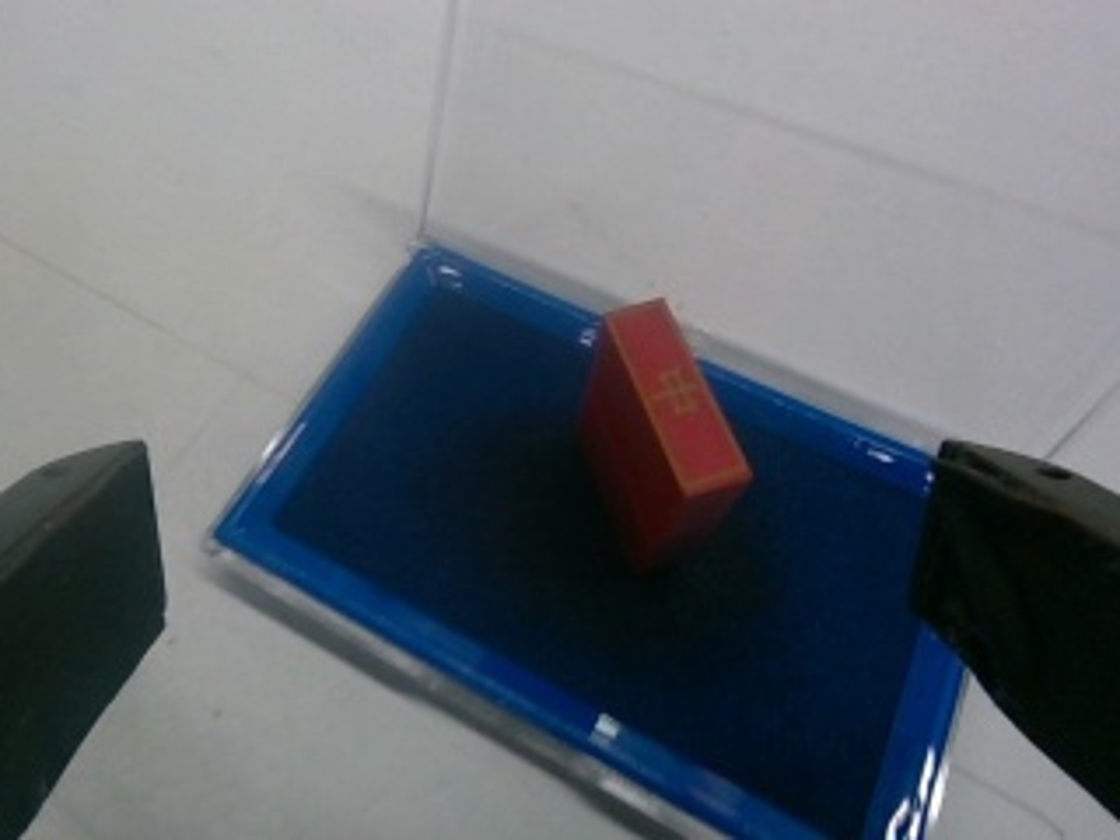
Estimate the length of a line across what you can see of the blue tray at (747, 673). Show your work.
Actual span ≈ 13.2 cm
Opposite edges: (321, 391), (953, 707)
Span in the image = √((953 − 321)² + (707 − 391)²) = 707 px
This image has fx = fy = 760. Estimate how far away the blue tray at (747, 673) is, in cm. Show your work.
Distance = focal length × actual span ÷ span in the image = 760 × 13.2 ÷ 707 = 14.2 cm
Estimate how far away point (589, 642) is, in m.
0.138
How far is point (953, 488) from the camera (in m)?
0.082
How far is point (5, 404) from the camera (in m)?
0.183
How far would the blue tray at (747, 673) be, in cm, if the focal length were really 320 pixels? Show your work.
Distance = focal length × actual span ÷ span in the image = 320 × 13.2 ÷ 707 = 6.0 cm
